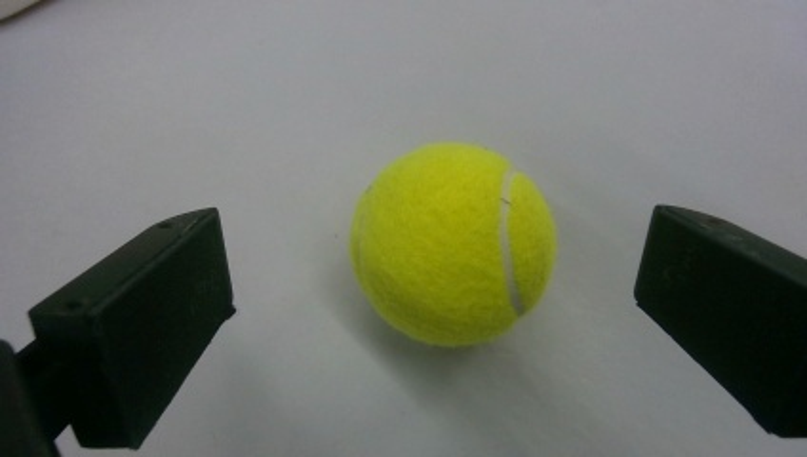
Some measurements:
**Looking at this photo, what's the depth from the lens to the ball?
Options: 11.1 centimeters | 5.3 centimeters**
11.1 centimeters

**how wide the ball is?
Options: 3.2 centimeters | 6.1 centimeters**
6.1 centimeters

